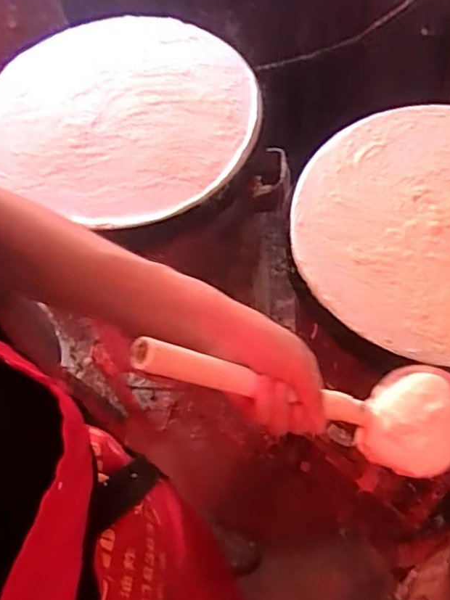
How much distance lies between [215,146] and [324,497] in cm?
88.0

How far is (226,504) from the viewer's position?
130.2cm

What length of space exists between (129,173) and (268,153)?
9.63 inches

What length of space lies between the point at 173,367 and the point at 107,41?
0.705 metres

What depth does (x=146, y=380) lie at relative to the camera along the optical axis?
1.350m

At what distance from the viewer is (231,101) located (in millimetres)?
811

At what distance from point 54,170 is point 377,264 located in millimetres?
436

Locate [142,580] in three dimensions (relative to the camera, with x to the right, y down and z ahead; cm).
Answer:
(-6.7, 22.4, 42.2)

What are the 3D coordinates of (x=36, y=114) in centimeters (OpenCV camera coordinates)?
(-25.1, -24.3, 83.6)

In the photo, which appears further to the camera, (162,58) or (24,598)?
(162,58)

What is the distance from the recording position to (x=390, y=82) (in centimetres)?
148.7

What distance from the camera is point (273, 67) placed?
1.421m

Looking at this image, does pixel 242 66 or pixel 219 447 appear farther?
pixel 219 447

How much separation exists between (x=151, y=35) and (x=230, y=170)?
29.0cm

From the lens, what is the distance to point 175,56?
0.881m

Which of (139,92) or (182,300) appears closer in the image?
(182,300)

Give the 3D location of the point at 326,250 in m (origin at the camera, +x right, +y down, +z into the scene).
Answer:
(0.120, -0.056, 0.656)

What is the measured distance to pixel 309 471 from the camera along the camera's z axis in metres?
1.309

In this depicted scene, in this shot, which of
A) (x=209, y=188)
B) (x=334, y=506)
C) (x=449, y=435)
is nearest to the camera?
(x=449, y=435)

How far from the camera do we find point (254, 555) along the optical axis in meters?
1.217

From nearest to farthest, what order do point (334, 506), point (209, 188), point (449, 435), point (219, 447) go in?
point (449, 435) → point (209, 188) → point (334, 506) → point (219, 447)

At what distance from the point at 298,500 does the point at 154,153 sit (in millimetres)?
886

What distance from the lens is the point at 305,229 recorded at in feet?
2.238
